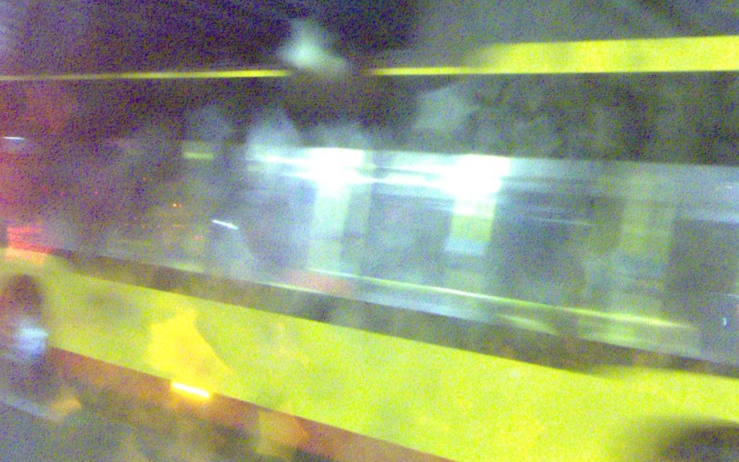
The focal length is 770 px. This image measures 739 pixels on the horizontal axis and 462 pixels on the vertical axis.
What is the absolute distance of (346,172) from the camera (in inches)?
301

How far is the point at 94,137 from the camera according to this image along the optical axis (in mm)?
6490

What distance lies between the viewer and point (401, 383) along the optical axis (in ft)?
15.7

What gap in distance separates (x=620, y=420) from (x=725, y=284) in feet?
2.84

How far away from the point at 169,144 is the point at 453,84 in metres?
2.47

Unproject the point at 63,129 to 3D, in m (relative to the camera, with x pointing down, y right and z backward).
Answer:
(-0.87, -2.72, -6.96)

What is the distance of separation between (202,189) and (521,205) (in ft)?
11.2

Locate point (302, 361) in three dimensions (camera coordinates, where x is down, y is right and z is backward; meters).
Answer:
(0.85, -0.45, -5.22)

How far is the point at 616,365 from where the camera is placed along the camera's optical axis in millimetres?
4138

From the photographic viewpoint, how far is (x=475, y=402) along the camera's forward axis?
4494mm

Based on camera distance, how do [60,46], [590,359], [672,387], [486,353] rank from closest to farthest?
[672,387] → [590,359] → [486,353] → [60,46]

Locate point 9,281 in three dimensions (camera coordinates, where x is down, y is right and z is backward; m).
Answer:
(0.44, -3.27, -7.08)

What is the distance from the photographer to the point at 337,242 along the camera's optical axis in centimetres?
707

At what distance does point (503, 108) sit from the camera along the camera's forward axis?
4565 millimetres

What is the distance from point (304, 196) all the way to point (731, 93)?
16.8ft

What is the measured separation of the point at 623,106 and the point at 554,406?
5.36 ft

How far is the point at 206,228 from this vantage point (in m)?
9.30

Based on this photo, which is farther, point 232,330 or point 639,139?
point 232,330

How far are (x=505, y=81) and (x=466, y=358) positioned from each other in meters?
1.62

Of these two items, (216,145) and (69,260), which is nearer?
(216,145)

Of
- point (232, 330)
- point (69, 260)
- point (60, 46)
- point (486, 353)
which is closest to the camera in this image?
point (486, 353)

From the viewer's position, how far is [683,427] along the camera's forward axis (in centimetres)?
388
